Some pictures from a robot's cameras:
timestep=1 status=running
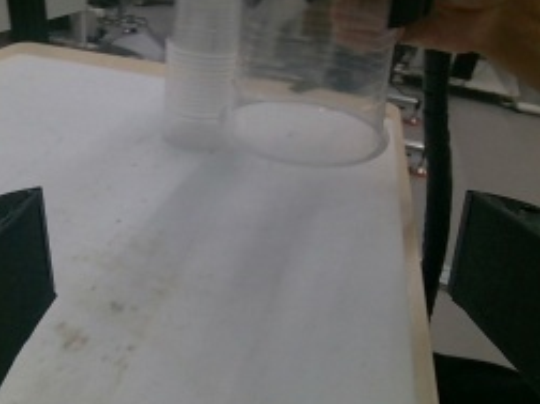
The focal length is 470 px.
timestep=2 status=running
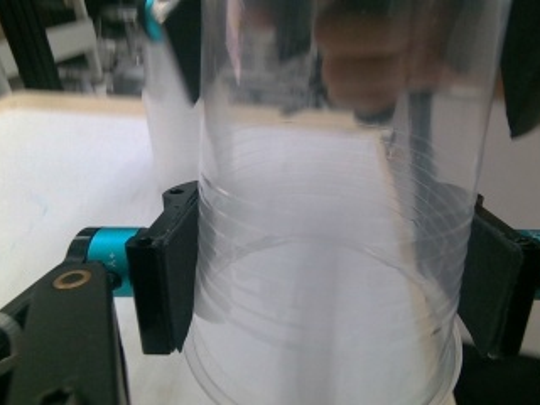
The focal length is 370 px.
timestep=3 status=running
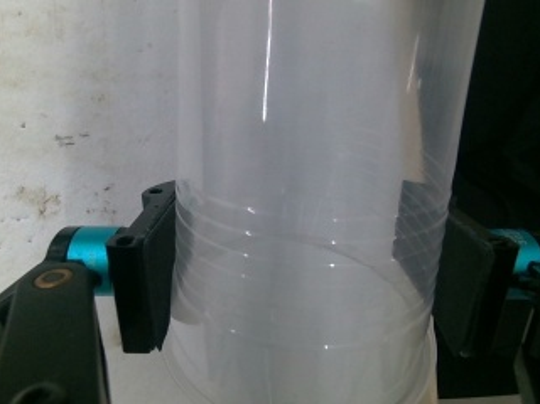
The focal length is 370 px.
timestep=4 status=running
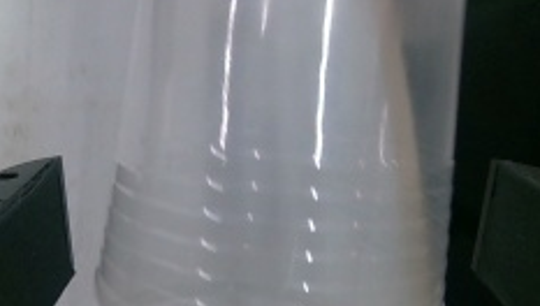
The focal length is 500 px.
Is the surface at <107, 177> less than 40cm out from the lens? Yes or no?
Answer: yes
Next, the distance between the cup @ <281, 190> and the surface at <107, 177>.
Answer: about 6.6cm
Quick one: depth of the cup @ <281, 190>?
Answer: about 16.3cm
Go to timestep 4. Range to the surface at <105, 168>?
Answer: about 18.3cm
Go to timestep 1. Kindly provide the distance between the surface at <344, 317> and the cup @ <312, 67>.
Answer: about 16.5cm
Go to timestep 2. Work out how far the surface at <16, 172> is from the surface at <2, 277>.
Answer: about 15.8cm
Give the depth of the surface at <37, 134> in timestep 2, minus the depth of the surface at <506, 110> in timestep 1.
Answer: -226.9cm
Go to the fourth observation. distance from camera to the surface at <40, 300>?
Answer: about 8.8cm
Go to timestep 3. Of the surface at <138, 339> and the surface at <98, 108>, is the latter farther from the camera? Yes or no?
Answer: yes
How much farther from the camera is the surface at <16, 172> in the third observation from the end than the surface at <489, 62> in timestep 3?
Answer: 7.8cm
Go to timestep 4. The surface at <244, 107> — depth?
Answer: about 16.1cm
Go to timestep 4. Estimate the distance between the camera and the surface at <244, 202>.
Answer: about 16.1cm
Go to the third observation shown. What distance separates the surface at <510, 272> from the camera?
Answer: about 7.3cm
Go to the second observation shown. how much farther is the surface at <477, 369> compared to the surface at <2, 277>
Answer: about 6.6cm
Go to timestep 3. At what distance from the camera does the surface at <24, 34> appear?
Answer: about 17.1cm
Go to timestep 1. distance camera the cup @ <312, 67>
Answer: about 17.0cm
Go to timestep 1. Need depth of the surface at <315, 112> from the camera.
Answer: about 17.7cm
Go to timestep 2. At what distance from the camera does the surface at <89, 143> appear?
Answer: about 43.4cm
